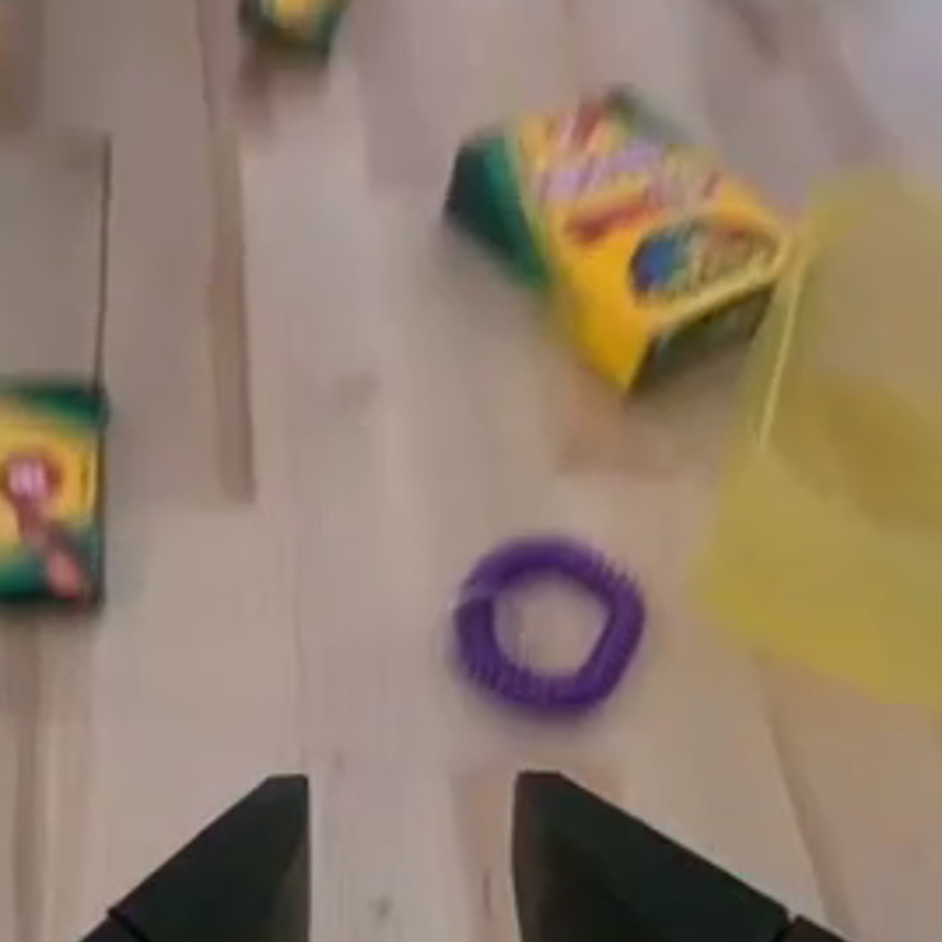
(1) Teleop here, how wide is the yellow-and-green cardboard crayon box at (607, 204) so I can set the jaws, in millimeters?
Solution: 101 mm
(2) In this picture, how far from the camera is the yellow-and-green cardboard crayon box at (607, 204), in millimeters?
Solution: 357 mm
